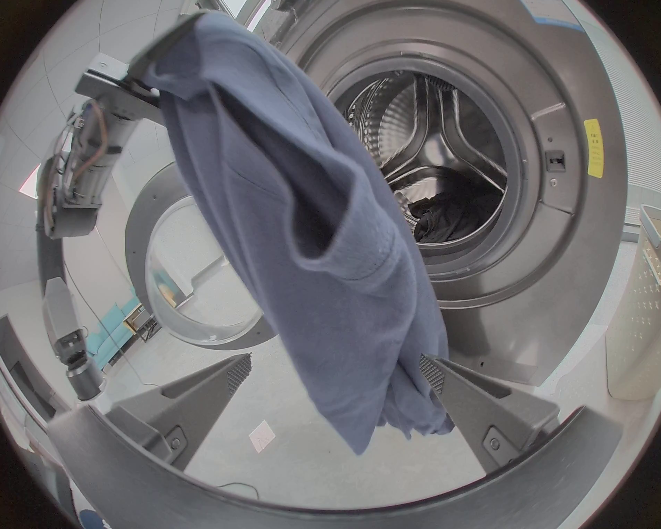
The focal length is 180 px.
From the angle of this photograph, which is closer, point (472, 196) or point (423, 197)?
point (472, 196)

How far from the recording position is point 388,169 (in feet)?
1.623

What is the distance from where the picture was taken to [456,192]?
0.363m

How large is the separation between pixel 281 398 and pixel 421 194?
2.498ft

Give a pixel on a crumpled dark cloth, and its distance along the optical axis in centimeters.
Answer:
(449, 215), 36.0 centimeters

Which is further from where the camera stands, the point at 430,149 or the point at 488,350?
the point at 430,149

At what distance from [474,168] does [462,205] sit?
104mm

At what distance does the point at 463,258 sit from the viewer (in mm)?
220

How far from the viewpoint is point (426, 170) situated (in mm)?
413

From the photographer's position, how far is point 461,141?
0.310 meters

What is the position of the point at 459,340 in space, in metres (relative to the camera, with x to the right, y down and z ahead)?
(0.265, 0.156, 0.304)

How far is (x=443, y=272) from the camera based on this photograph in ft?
0.843

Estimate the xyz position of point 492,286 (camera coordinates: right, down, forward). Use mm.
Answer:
(233, 32, 205)

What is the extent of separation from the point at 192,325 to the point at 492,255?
536 millimetres

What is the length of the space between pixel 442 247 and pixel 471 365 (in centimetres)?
29.5

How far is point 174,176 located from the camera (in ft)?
0.812

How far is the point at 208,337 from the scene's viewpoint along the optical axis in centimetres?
30.1

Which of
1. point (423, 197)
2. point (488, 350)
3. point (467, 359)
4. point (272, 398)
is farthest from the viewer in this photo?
point (272, 398)
